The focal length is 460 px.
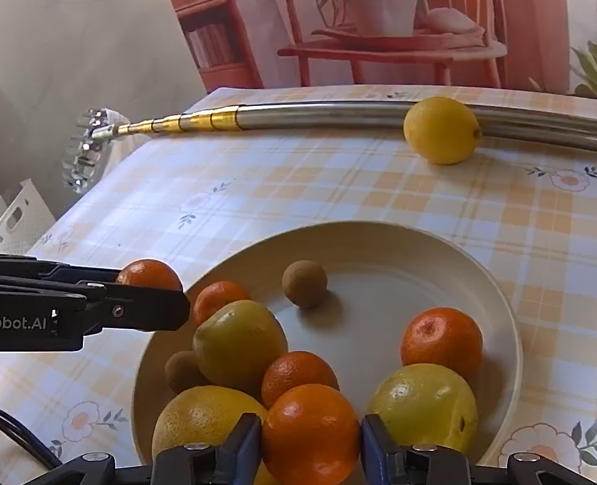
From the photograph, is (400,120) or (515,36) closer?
(400,120)

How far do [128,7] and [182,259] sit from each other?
1.155 m

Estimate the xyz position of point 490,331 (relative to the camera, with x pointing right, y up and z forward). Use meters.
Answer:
(0.093, -0.041, 0.210)

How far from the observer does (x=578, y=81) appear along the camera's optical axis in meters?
0.648

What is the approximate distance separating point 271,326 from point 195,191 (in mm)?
256

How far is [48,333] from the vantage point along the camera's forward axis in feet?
0.446

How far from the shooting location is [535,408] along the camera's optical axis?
0.189 m

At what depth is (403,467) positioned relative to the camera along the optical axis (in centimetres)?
9.1

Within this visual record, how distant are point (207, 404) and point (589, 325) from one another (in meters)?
0.198

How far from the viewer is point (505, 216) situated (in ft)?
0.986

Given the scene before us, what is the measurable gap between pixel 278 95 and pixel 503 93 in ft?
0.941

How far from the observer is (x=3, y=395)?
29.9 centimetres

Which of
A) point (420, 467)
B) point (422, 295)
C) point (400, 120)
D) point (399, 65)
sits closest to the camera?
point (420, 467)

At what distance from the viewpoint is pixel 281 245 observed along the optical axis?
296mm

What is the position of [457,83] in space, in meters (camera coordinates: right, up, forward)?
(0.281, 0.296, 0.783)

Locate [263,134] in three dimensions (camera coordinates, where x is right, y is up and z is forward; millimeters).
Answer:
(-38, 118, 502)

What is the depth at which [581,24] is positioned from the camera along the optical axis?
0.583m

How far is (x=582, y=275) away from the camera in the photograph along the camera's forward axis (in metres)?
0.242

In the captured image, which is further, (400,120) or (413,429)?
(400,120)

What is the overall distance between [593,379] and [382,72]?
77.9 cm

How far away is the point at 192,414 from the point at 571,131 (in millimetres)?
351

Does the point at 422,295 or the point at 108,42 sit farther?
the point at 108,42

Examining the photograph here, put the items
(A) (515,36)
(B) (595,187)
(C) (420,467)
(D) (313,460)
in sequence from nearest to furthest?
1. (C) (420,467)
2. (D) (313,460)
3. (B) (595,187)
4. (A) (515,36)
